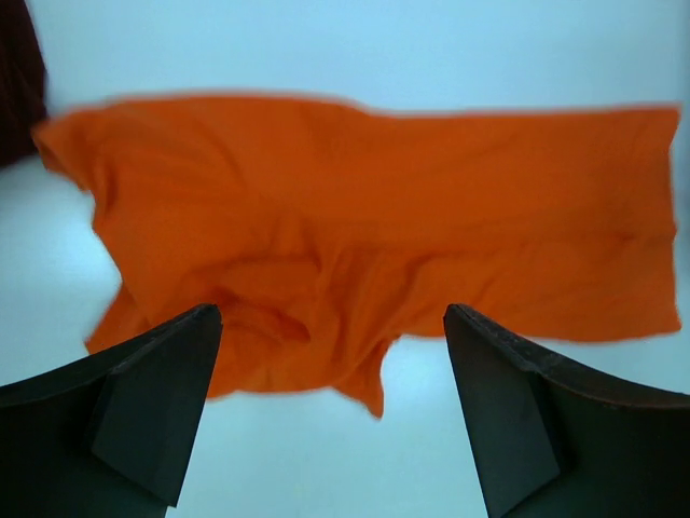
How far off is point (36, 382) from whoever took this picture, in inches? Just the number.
3.2
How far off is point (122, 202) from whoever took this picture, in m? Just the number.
0.313
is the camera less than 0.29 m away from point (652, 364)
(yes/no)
no
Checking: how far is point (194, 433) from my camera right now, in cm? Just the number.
12.7
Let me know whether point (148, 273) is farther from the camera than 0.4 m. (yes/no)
no
